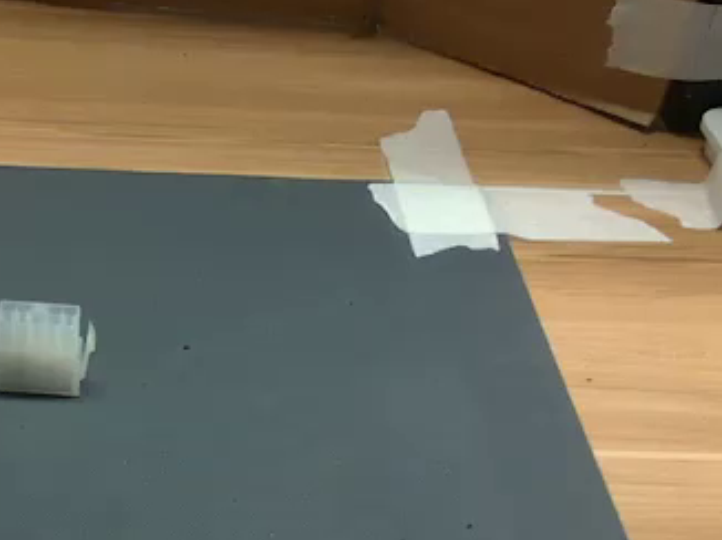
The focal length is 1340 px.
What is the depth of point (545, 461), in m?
0.37
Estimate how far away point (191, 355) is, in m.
0.39
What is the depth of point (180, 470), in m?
0.36
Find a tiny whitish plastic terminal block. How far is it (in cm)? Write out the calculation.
Location: (36, 346)
Edge pixels: (34, 393), (40, 303)
Span in the image = √((40 - 34)² + (393 - 303)²) = 90 px
Real span ≈ 2.6 cm
Depth = focal length × real span / span in the image = 1340 × 2.6 / 90 = 38.7 cm
